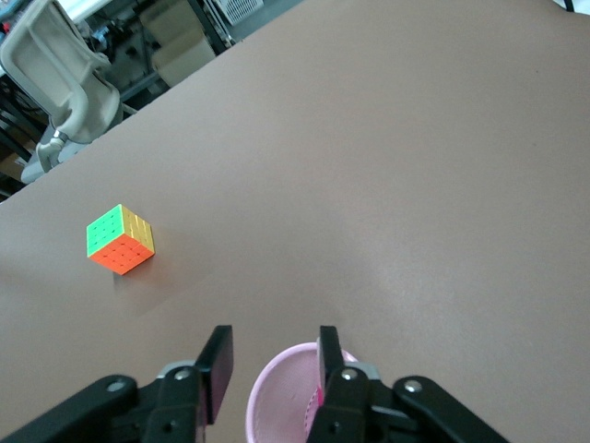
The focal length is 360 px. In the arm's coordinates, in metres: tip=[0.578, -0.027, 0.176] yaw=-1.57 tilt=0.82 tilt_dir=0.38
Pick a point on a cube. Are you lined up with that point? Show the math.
Cube: at (120, 242)
Going straight down, the gripper lands at: (366, 419)
Error right in the image ~ -0.279 m
Error up in the image ~ 0.215 m
Image right, in the arm's axes = (cos(yaw), sin(yaw)) = (cos(-1.57), sin(-1.57)) = (0.001, -1.000)
Image up, in the arm's axes = (-sin(yaw), cos(yaw)) = (1.000, 0.001)
Move = error right * image right + error up * image up = -0.279 * (0.001, -1.000) + 0.215 * (1.000, 0.001) = (0.215, 0.279) m
Target = tip + move = (0.578, -0.027) + (0.215, 0.279) = (0.793, 0.252) m
Distance to move = sqrt(0.215**2 + 0.279**2) = 0.352 m
Lined up (within 0.02 m)? 0.352 >= 0.02, so no
